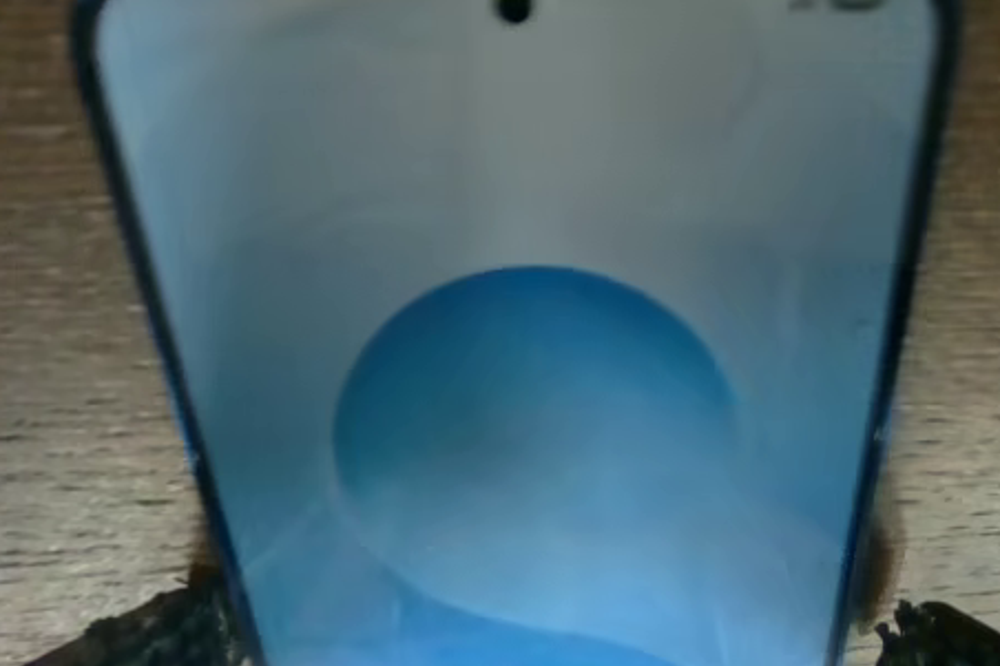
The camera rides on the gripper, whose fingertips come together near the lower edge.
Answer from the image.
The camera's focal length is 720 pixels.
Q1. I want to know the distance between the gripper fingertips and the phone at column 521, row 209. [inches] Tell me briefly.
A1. Straight-line range from the fingertips to the phone: 2.2 in.

